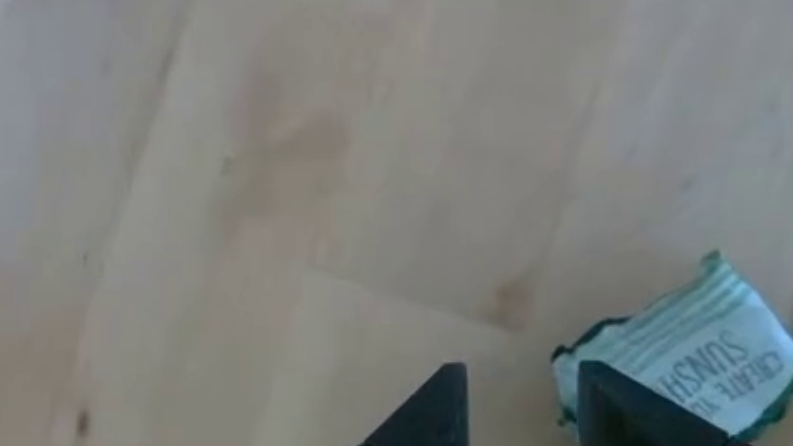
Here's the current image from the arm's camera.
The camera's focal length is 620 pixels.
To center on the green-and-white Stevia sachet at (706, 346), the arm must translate right.
